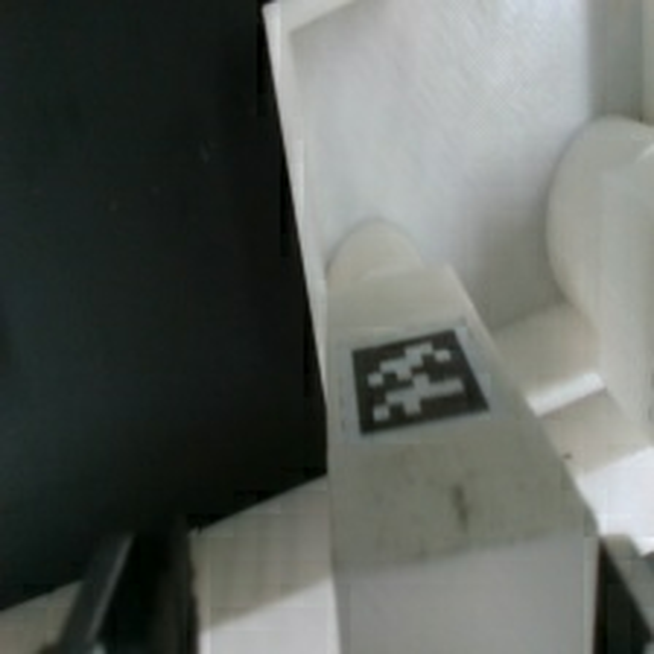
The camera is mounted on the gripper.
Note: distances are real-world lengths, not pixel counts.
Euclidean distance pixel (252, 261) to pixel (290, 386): 2.6 centimetres
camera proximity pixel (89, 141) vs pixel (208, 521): pixel (89, 141)
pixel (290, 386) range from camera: 14.6 centimetres
